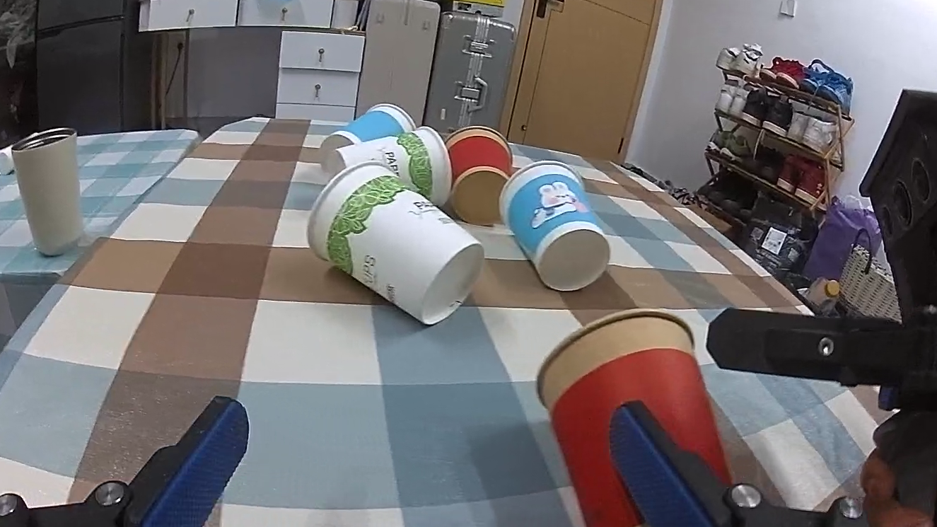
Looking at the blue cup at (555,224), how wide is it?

about 6.8 centimetres

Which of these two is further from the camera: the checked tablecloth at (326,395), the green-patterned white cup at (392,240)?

the green-patterned white cup

